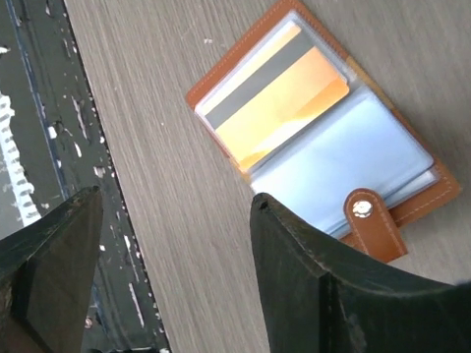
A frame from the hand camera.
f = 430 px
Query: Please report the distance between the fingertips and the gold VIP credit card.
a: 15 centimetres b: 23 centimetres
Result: a: 15 centimetres
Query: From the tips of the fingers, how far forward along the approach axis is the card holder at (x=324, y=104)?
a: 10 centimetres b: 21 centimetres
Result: a: 10 centimetres
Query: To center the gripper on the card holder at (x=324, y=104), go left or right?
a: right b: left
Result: a: right
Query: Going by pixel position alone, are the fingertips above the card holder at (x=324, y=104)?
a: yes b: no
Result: b: no
